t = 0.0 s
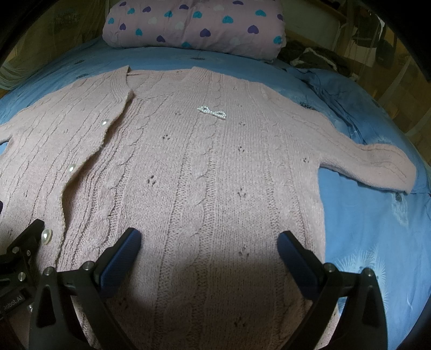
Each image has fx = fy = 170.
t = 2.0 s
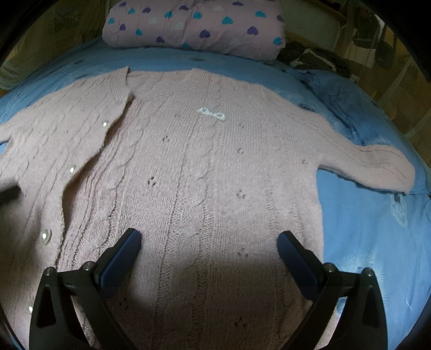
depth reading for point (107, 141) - 0.145 meters
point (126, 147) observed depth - 0.144 meters
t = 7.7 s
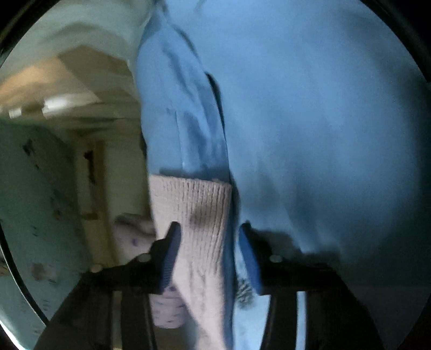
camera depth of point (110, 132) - 1.048 meters
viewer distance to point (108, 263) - 1.197 meters
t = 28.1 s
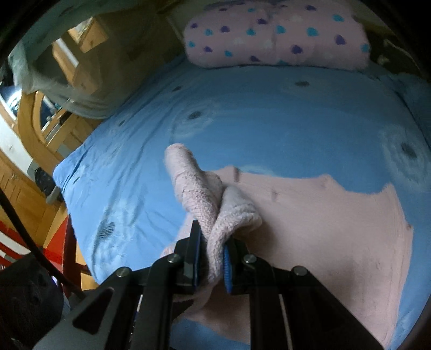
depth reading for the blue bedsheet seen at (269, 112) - 0.356 meters
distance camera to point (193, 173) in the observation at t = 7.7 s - 0.135 meters
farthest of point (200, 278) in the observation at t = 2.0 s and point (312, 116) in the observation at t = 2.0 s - Point (312, 116) in the observation at t = 2.0 s
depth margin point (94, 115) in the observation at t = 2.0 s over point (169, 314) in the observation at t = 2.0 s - 0.089 meters
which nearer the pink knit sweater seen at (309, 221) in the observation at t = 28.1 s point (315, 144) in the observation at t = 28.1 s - The pink knit sweater seen at (309, 221) in the observation at t = 28.1 s
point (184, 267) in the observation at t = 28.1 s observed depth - 0.078 meters
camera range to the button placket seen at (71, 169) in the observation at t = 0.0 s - 0.112 meters
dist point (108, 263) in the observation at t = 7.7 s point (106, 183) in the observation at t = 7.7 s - 0.758 meters
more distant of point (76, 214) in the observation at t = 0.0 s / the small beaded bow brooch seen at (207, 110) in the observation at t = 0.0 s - The small beaded bow brooch seen at (207, 110) in the observation at t = 0.0 s
